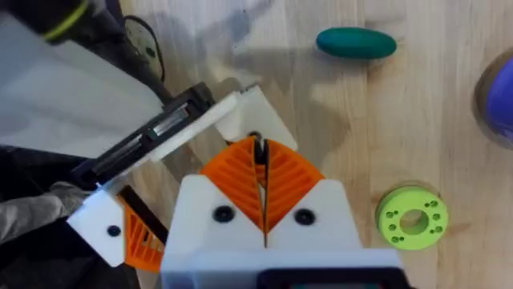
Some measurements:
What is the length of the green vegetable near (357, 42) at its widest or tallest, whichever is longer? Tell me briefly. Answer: It's about 9.2 cm long.
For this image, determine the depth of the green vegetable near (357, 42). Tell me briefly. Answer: It's roughly 32.4 cm from the lens.
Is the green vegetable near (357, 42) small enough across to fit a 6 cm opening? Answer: yes
